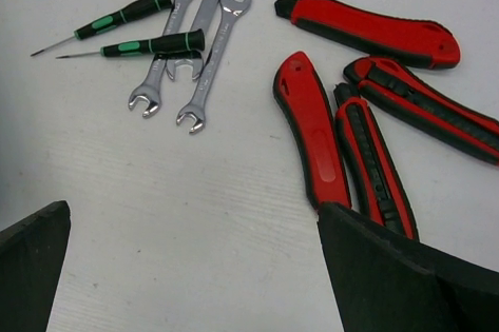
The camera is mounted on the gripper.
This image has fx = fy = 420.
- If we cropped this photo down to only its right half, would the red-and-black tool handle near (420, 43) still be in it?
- Yes.
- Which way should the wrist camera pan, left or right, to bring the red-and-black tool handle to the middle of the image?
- Right.
